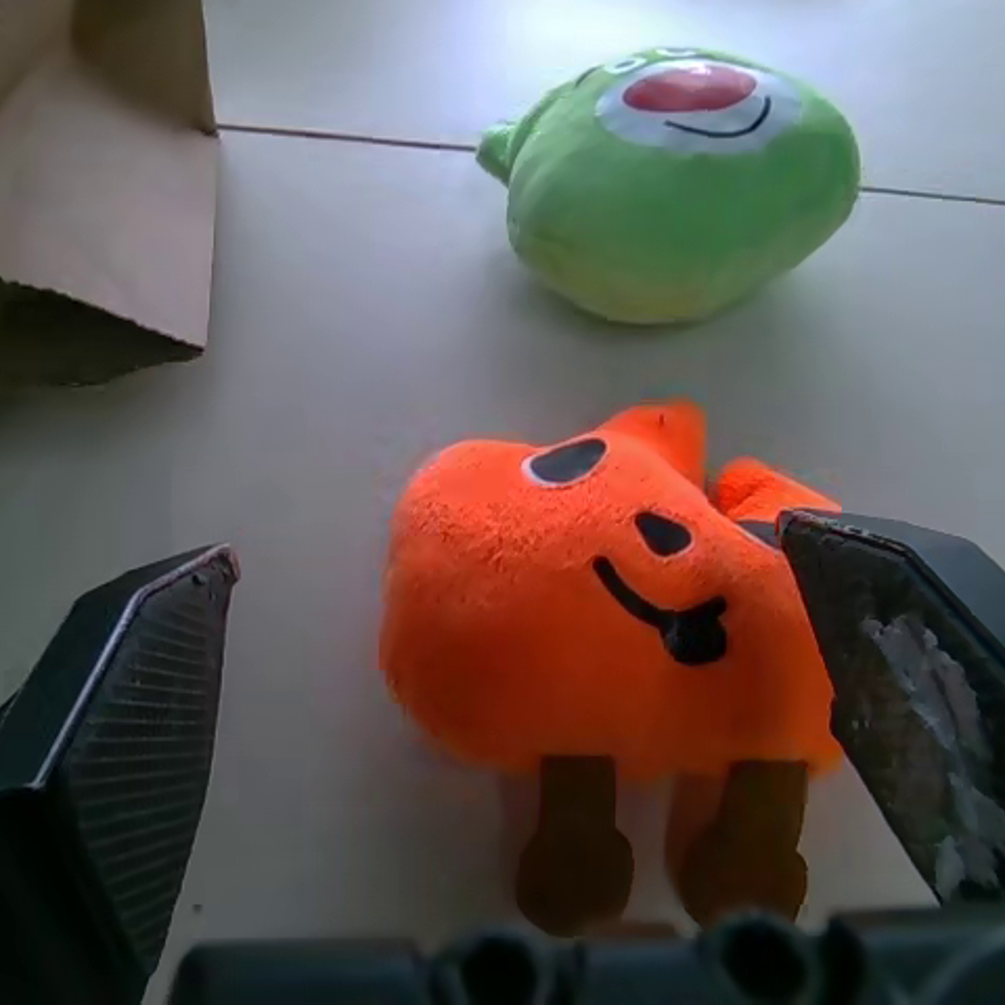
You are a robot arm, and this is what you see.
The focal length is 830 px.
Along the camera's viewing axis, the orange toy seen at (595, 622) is 12.1 cm out.
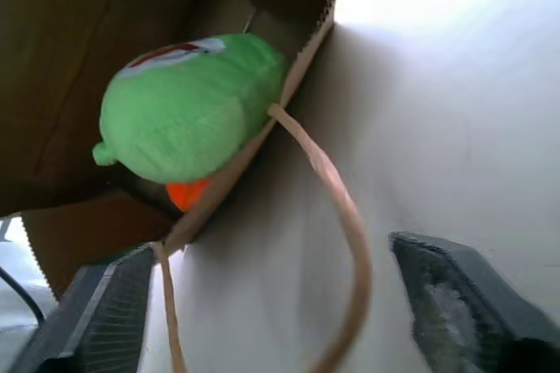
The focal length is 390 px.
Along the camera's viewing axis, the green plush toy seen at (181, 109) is 16.6 cm out.
